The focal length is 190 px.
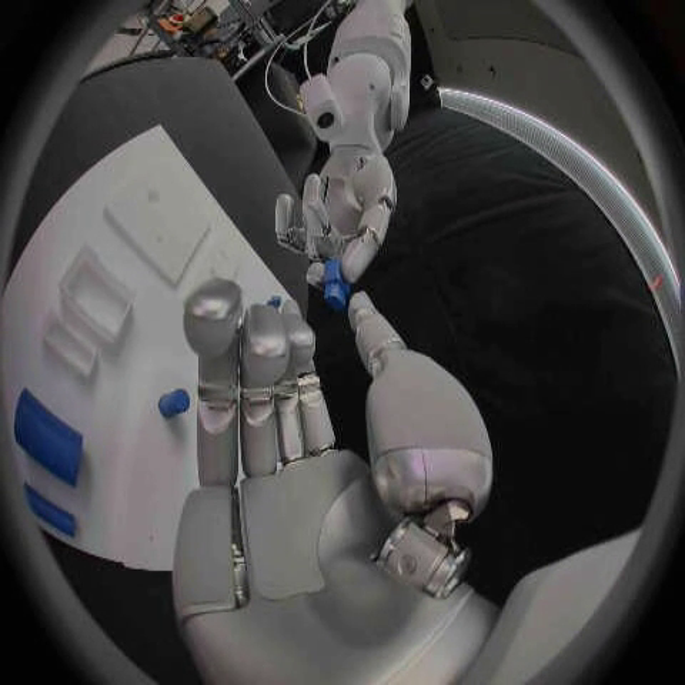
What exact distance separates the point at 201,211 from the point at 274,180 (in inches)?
13.41

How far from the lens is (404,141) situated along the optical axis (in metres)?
1.308

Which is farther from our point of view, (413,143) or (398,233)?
(413,143)

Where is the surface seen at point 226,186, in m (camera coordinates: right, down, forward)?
(-0.209, -0.235, 0.284)

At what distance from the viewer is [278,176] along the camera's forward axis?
0.509 metres

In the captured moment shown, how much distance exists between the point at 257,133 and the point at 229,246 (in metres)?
0.412

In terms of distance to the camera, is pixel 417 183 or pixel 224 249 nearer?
pixel 224 249

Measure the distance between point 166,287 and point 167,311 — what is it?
2.3cm

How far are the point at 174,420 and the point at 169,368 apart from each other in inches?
1.68

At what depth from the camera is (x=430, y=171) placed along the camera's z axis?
3.376ft

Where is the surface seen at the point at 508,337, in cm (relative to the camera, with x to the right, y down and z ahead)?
(58.0, -1.1, 49.7)

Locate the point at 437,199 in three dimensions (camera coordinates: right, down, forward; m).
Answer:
(0.587, -0.668, 0.922)

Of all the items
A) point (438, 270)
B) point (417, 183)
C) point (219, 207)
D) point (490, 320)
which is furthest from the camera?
point (417, 183)

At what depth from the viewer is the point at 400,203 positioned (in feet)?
3.396

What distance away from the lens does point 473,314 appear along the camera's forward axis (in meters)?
0.641

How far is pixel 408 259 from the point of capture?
0.873 metres

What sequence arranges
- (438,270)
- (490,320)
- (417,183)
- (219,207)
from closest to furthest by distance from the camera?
(219,207) < (490,320) < (438,270) < (417,183)

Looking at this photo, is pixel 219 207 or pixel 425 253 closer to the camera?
pixel 219 207

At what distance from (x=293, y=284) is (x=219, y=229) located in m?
0.229

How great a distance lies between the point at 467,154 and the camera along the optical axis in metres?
0.942

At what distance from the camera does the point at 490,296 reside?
62.5 cm

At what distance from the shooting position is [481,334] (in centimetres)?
60.1

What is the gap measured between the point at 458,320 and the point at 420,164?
1.064 metres
